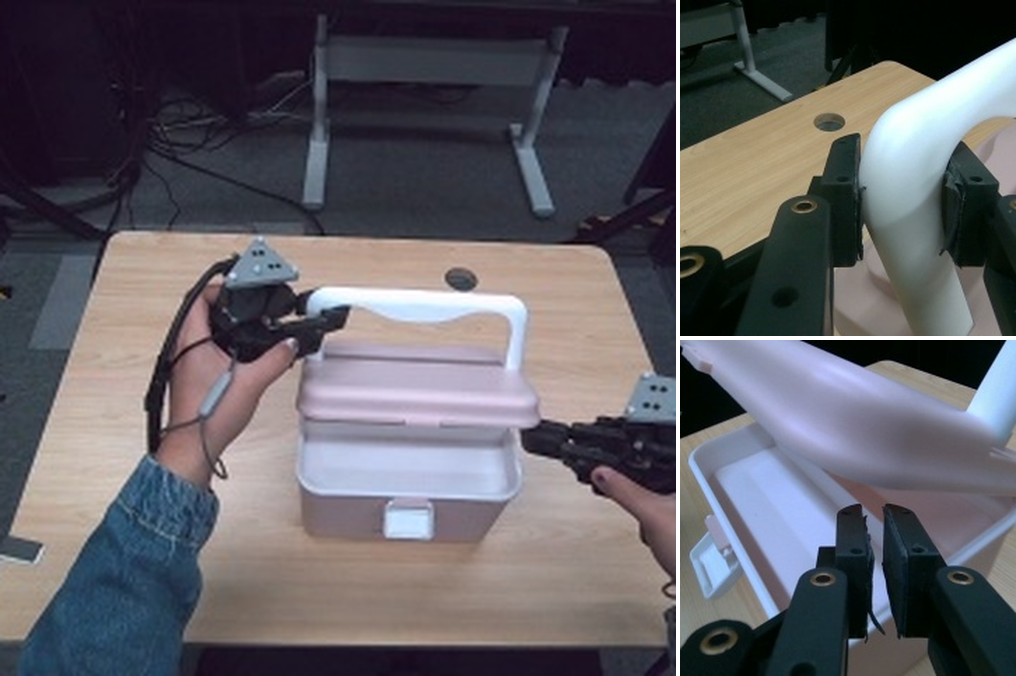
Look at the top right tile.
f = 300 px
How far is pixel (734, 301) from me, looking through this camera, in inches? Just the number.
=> 2.5
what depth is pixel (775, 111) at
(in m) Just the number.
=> 0.507
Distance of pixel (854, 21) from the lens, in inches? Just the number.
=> 55.5
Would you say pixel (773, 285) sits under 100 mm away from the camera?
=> Yes.
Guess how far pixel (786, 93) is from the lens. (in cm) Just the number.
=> 167.6
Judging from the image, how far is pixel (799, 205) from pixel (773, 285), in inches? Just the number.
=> 1.1
